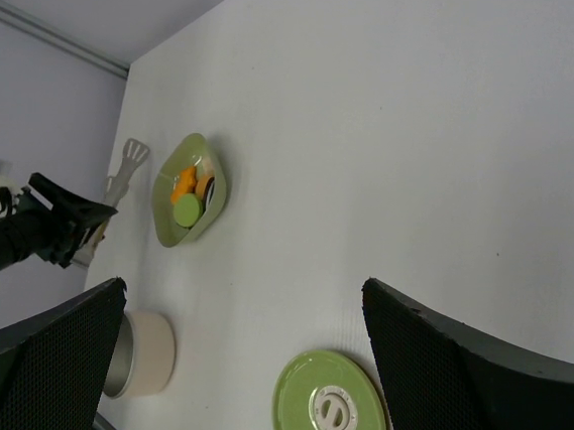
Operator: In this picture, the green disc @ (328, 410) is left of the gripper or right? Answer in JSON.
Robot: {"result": "right"}
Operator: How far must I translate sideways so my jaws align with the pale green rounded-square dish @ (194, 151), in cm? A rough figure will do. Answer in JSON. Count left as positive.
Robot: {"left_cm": 8}
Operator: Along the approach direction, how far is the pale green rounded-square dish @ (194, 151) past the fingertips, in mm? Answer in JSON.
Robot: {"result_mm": 371}
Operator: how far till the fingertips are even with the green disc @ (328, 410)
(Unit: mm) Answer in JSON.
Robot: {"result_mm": 17}
